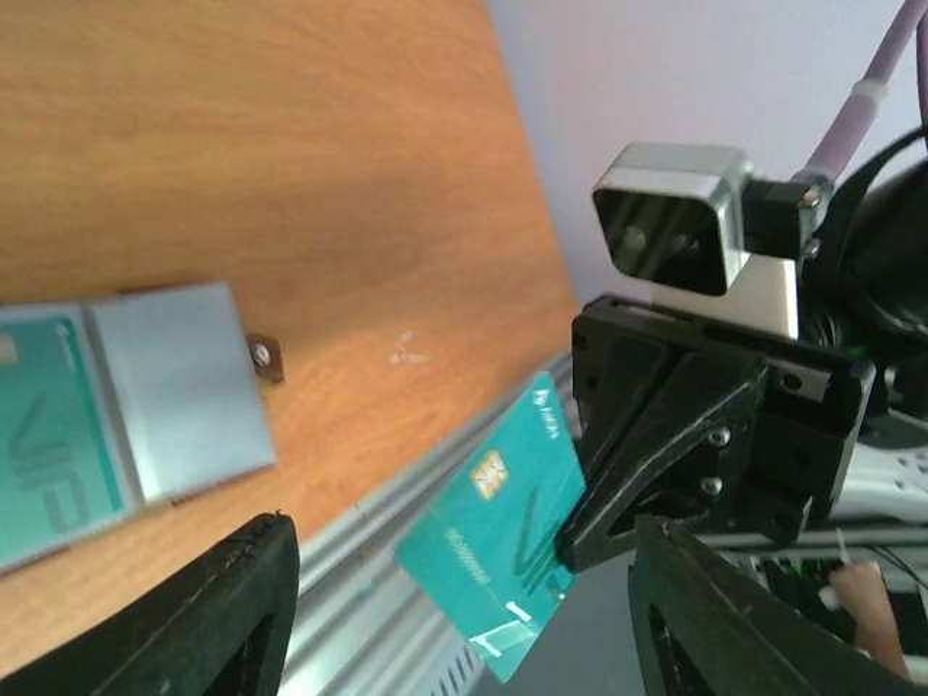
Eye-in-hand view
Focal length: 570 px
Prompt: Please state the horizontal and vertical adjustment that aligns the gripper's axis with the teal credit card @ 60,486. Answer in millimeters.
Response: Move the gripper 158 millimeters left and 74 millimeters down.

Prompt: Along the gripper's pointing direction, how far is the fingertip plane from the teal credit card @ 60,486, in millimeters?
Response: Still 99 millimeters.

